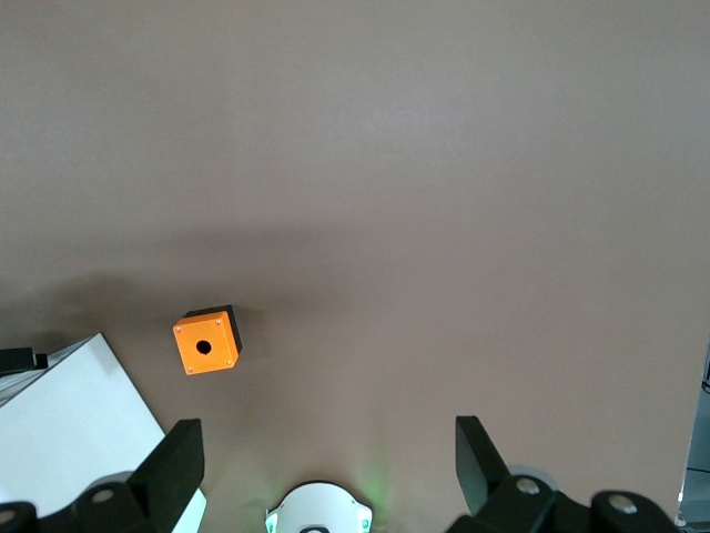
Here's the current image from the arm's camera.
Query: Is it point <104, 314> or point <636, 446> that's closer to the camera?
Result: Should be point <104, 314>.
Query: Tell me the distance from the camera to the orange cube near <206, 343>. [cm] Roughly is fine.
Result: That's 63cm.
Query: How far off is point <75, 182> from whoever took this picture, in cm? Roughly is fine.
Result: Maybe 62cm.
Query: What's the distance to point <384, 338> from the camera position, in cm? Roughly is fine.
Result: 70cm.
Query: Point <296, 237> — depth, in cm? Roughly is fine.
Result: About 65cm from the camera.
Query: From the camera's point of view, is point <176, 204> more than 100cm away? (yes/no)
Result: no
Query: Between the orange cube near <206, 343> and point <75, 182>, what's the distance, in cm? Roughly is fine.
Result: They're about 30cm apart.
